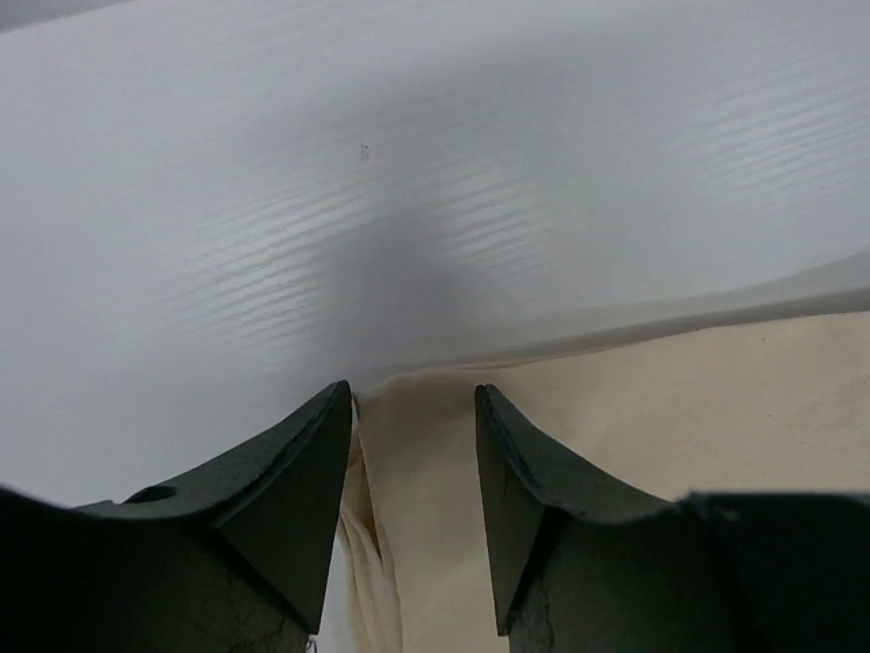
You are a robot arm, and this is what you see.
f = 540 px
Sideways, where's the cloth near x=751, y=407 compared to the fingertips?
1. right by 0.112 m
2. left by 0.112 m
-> 1.
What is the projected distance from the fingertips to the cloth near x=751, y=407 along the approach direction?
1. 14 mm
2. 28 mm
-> 1.
